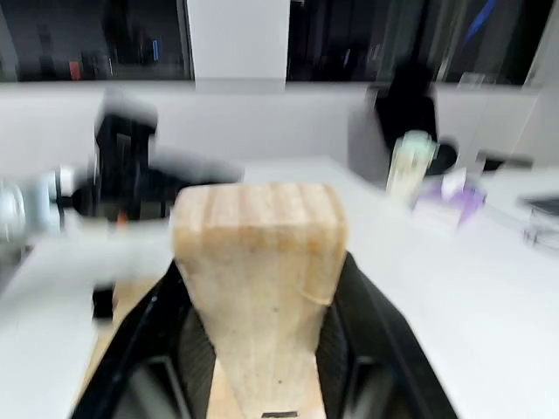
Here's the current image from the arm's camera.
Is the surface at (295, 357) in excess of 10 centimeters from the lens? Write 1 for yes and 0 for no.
0
